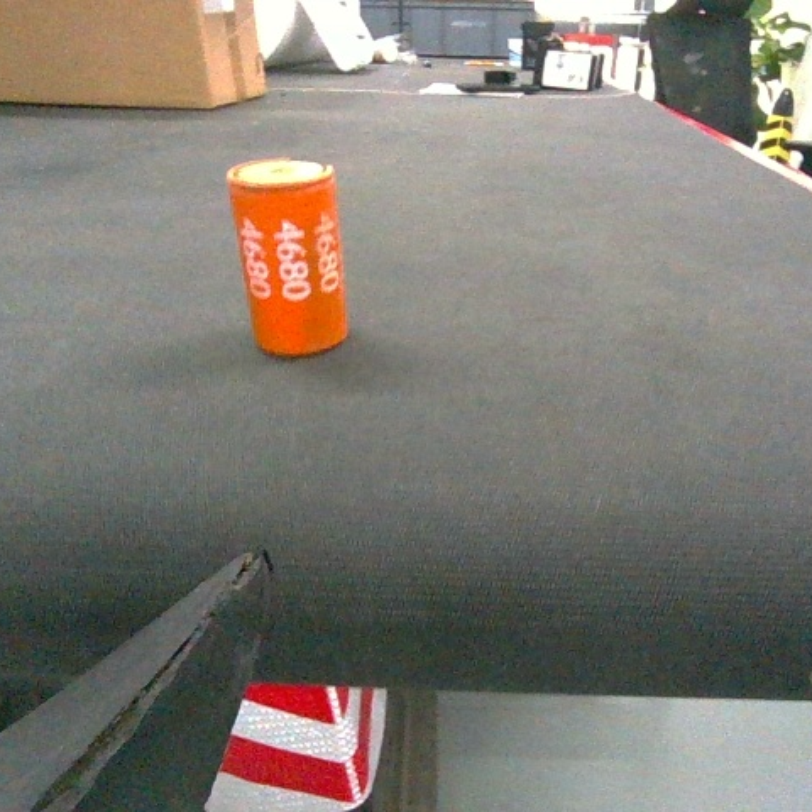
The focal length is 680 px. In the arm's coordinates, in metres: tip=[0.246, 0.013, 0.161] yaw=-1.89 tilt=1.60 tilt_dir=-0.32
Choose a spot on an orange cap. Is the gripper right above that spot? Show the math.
Orange cap: pixel (288, 256)
Spot straight below the gripper: below the picture
Gap right in the picture: about -0.091 m
Gap up in the picture: about 0.223 m
Picture right, in the arm's axes = (cos(yaw), sin(yaw)) = (cos(-1.89), sin(-1.89)) = (-0.314, -0.949)
Picture up, in the arm's axes = (-sin(yaw), cos(yaw)) = (0.949, -0.314)
Move = gap right * picture right + gap up * picture up = -0.091 * (-0.314, -0.949) + 0.223 * (0.949, -0.314) = (0.240, 0.016) m
Target = tip + move = (0.246, 0.013) + (0.240, 0.016) = (0.486, 0.029) m
Distance to move = sqrt(0.240^2 + 0.016^2) = 0.241 m
Lined up (within 0.02 m)? 0.241 >= 0.02, so no
